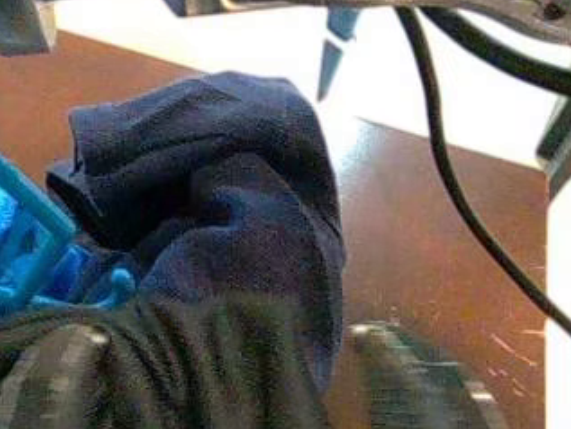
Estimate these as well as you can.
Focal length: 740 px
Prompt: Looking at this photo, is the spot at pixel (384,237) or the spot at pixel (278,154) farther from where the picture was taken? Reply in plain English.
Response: The spot at pixel (384,237) is further away.

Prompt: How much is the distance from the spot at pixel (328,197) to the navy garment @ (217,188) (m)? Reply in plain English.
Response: Estimated: 0.044 meters.

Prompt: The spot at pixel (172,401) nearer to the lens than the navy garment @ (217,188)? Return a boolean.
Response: True

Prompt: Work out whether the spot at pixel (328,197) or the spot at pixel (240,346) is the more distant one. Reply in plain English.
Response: The spot at pixel (328,197) is more distant.

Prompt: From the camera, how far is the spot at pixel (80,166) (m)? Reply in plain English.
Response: Somewhere near 0.284 meters.

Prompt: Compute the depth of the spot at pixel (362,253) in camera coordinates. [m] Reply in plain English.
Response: It's 0.363 meters away.

